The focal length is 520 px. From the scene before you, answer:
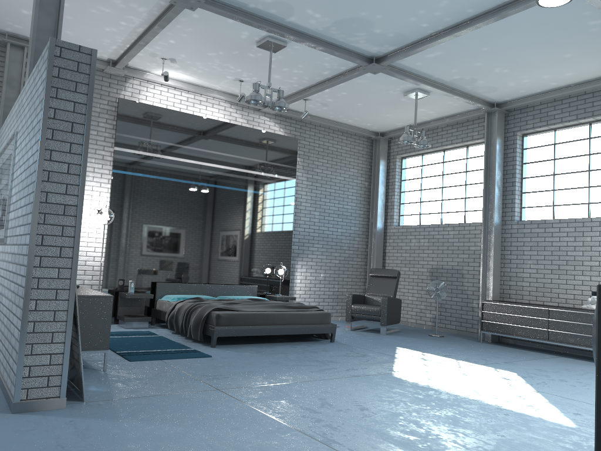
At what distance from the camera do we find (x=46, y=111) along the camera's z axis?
138 inches

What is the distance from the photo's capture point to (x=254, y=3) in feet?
19.5

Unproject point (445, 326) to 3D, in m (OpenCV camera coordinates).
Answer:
(2.67, 1.87, 9.60)

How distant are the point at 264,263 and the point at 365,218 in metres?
2.76

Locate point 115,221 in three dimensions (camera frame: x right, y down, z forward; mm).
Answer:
(-2841, -59, 8011)

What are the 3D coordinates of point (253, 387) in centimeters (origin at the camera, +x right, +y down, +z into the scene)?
(-40, 138, 444)

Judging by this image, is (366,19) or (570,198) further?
(570,198)

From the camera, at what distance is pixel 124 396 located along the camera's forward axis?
3916 millimetres

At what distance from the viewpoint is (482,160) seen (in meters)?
9.50

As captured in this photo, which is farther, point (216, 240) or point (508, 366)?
point (216, 240)

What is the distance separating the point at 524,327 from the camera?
7.74 meters

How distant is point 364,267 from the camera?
437 inches

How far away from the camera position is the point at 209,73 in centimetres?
824

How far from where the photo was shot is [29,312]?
3.42 meters

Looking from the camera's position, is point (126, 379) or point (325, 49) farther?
point (325, 49)

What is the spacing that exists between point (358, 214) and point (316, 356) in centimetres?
529

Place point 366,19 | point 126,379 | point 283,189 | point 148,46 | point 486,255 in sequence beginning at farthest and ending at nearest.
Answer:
point 283,189 → point 486,255 → point 148,46 → point 366,19 → point 126,379

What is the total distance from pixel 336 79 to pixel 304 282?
4.02 meters

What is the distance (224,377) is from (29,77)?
308cm

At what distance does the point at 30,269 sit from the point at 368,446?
2.43m

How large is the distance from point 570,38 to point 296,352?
5.07m

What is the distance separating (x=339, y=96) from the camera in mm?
8971

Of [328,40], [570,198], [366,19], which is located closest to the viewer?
[366,19]
